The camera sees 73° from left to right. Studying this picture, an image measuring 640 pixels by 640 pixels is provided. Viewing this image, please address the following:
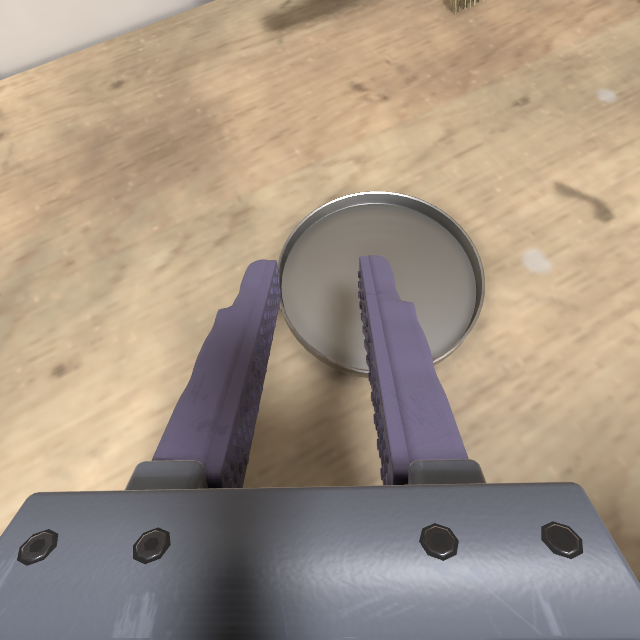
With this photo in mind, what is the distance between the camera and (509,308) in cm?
22.0

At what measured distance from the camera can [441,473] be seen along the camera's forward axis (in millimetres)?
74

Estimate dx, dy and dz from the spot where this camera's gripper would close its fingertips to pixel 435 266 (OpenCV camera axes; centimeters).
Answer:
(6.2, -1.2, 6.3)

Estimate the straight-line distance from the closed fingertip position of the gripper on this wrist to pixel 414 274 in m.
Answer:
0.080

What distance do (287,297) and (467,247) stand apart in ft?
0.326

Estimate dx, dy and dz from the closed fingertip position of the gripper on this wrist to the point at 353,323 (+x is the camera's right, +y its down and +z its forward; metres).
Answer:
(0.017, 0.018, 0.052)

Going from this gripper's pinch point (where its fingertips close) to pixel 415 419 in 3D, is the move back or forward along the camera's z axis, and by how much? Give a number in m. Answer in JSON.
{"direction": "back", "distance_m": 0.081}

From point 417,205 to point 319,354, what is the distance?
0.341ft

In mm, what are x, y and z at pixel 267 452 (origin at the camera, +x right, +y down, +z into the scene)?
(-24, 61, 197)

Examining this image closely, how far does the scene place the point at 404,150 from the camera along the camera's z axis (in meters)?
0.265

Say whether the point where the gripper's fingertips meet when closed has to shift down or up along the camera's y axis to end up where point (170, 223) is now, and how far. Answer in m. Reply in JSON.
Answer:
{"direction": "up", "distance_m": 0.040}

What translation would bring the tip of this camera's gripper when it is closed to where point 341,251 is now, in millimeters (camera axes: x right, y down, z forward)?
(12, -21, 69)

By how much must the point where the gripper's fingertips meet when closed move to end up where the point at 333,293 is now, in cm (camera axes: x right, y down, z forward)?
(0.7, 0.3, 5.9)

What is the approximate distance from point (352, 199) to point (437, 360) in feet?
0.339

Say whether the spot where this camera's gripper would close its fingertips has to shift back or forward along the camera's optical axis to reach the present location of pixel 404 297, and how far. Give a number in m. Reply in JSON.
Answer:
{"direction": "forward", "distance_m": 0.056}

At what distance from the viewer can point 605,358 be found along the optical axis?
20.7 cm

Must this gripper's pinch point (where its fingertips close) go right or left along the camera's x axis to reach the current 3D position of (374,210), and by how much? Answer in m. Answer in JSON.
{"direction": "right", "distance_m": 0.032}

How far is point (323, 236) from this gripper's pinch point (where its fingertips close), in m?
0.079

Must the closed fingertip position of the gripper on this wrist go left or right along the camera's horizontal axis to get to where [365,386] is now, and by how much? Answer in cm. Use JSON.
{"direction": "right", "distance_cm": 2.2}

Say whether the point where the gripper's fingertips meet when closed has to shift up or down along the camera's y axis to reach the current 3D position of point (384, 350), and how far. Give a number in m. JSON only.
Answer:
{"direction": "down", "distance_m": 0.024}
